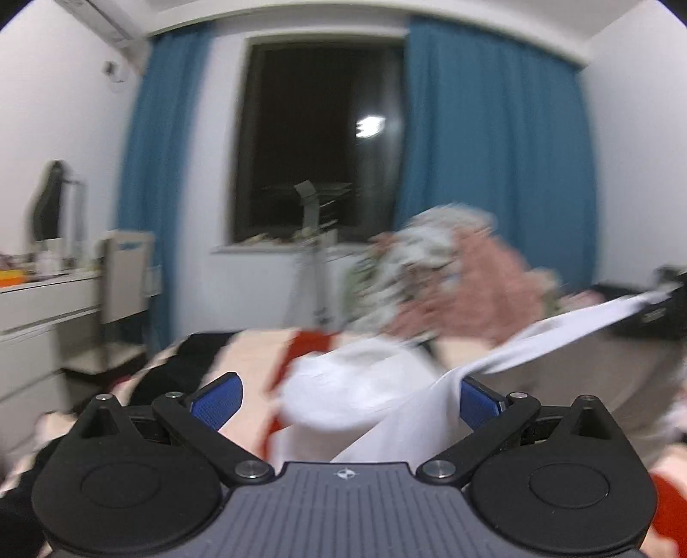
Comparing the surface at (208,229) and the surface at (144,245), the smaller distance from the camera belongs to the surface at (144,245).
From the lens, the striped bed at (258,361) is about 52 centimetres away.
The distance from the camera to the surface at (272,219) is 181 centimetres.
Looking through the camera, the surface at (168,266) is about 163 centimetres away.
For the surface at (230,86) versus the surface at (478,253), the deeper object is the surface at (230,86).
The surface at (213,315) has a depth from the camera of 174 centimetres.
The surface at (213,315) and the striped bed at (258,361) sit about 138 centimetres from each other.
